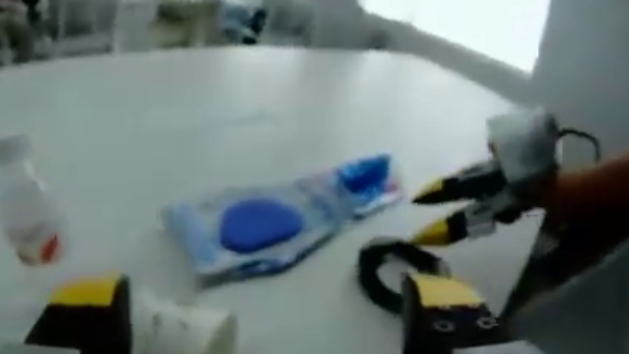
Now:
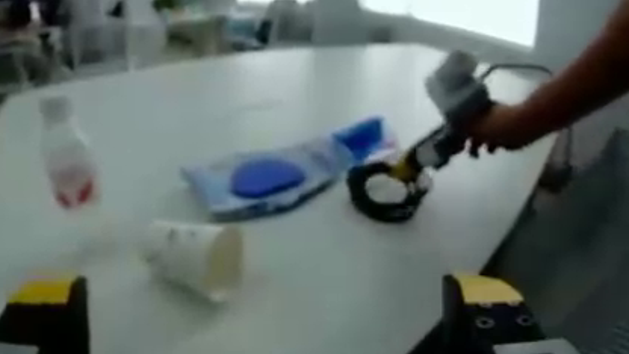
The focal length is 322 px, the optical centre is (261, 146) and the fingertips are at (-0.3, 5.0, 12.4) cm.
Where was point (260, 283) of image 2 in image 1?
out of view
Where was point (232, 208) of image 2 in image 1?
[221, 267]
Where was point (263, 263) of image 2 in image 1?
[256, 342]
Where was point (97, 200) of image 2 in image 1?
[65, 256]
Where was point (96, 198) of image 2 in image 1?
[62, 253]
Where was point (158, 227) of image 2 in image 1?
[142, 307]
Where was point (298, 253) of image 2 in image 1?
[294, 330]
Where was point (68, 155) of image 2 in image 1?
[25, 208]
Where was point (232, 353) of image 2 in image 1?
out of view
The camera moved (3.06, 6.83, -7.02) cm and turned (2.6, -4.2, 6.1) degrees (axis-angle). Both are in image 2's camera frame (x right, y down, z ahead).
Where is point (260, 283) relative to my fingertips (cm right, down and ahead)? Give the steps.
In image 1: out of view, so can't triangulate
Depth ≈ 29.5 cm
Right of the camera ≈ 0.0 cm
Down from the camera ≈ 13.4 cm
From the fingertips = (right, down, depth) - fingertips = (0.0, 13.4, 29.5) - (-0.3, 5.0, 12.4) = (0.3, 8.4, 17.1) cm
Would the fingertips close on that exact spot? no
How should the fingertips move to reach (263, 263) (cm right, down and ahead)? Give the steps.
In image 1: (256, 342)
Lens distortion: too large to triangulate
Depth ≈ 31.9 cm
Right of the camera ≈ 0.3 cm
Down from the camera ≈ 12.2 cm
From the fingertips = (right, down, depth) - fingertips = (0.3, 12.2, 31.9) - (-0.3, 5.0, 12.4) = (0.6, 7.2, 19.5) cm
Would the fingertips close on that exact spot? no
